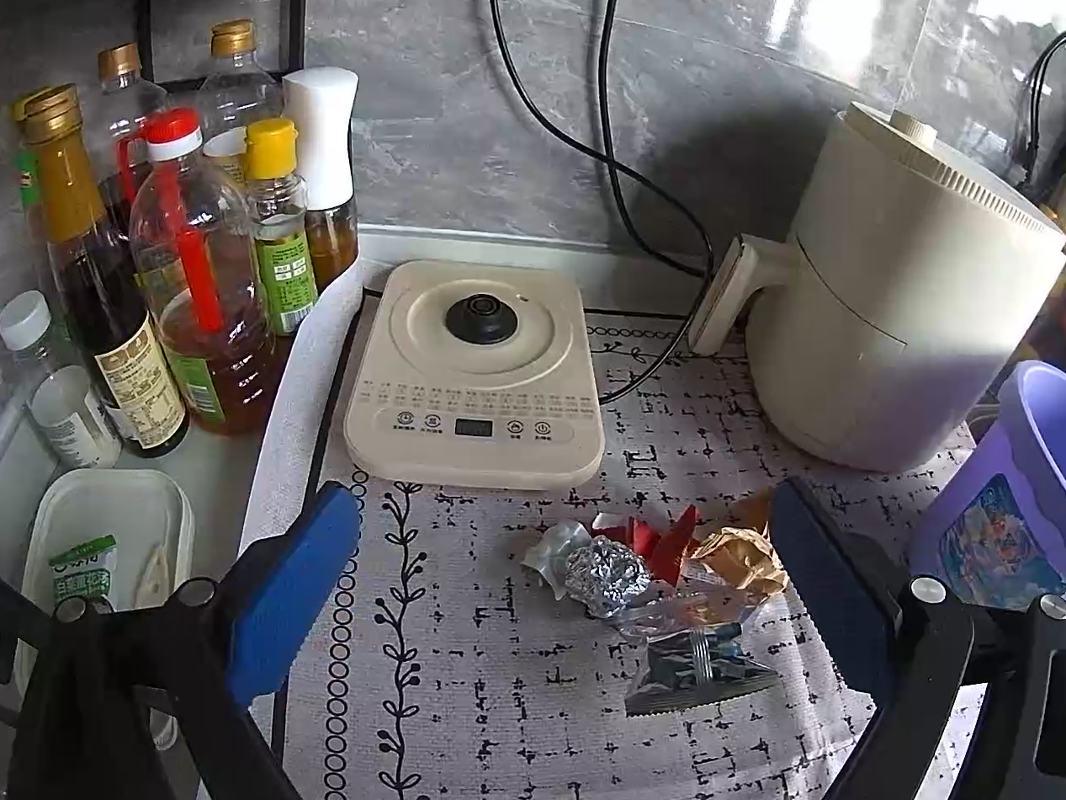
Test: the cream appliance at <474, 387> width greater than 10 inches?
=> no
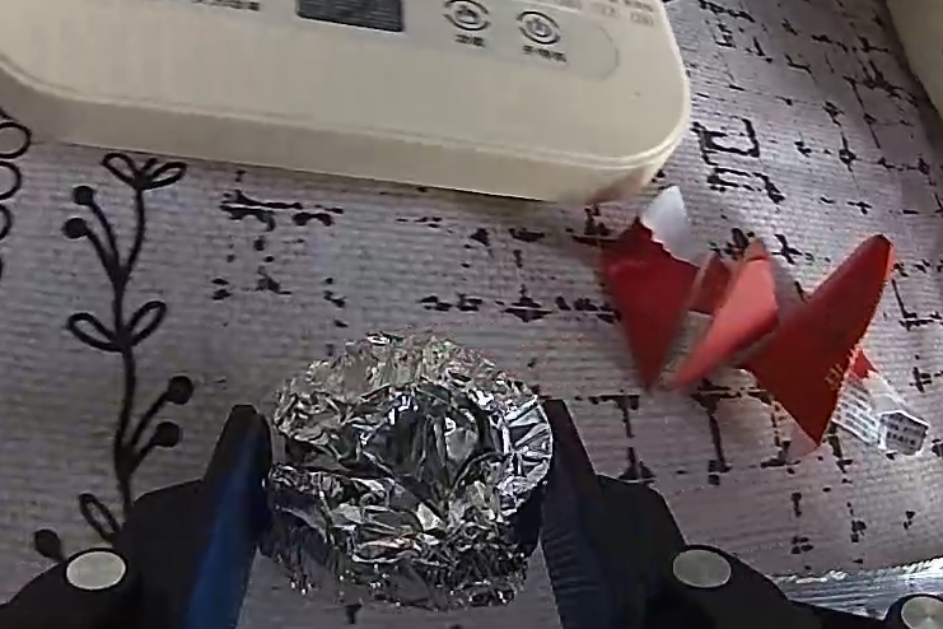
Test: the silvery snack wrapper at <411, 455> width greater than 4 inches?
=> no
